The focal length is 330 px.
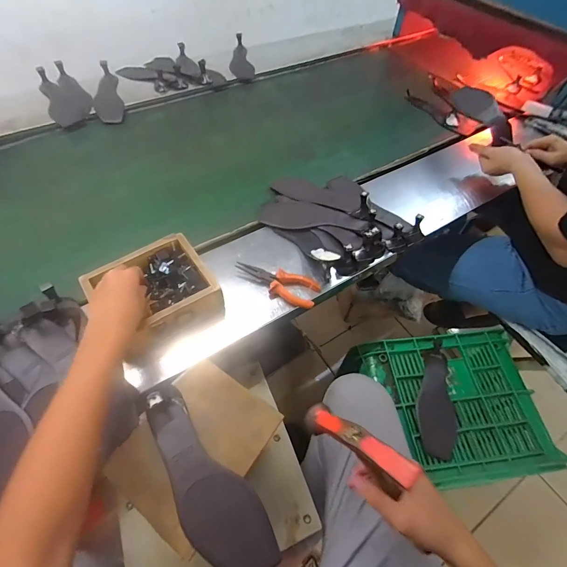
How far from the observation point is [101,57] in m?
1.532

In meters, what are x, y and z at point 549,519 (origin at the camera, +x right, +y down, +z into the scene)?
(0.948, 0.839, 1.182)

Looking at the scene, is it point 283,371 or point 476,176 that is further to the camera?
point 283,371

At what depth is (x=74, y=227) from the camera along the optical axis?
0.707 meters

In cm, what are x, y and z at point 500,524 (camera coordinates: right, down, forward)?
(81.2, 90.2, 124.4)

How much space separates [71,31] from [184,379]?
67.69 inches

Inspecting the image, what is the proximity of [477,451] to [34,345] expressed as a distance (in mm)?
820

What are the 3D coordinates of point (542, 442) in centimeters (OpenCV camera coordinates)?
(53.9, 33.1, 69.3)

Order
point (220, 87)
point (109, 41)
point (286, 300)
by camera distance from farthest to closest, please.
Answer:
point (109, 41), point (220, 87), point (286, 300)

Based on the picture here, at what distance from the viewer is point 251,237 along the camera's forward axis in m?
0.667

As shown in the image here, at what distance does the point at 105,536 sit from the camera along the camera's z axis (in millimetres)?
476

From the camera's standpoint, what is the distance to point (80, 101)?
0.903 meters

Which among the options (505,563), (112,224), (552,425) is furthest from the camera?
(552,425)

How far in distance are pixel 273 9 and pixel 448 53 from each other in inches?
46.24

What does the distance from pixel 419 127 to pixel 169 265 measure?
2.691 ft

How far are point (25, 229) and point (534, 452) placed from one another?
1.153 m

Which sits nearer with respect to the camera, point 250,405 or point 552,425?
point 250,405

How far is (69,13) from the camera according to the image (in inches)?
54.55

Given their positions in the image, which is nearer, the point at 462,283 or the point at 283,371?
the point at 462,283

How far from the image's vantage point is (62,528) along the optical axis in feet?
0.942

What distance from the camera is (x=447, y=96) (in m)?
1.054

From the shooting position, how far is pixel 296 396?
1.271 metres

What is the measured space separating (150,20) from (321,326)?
1.727 meters
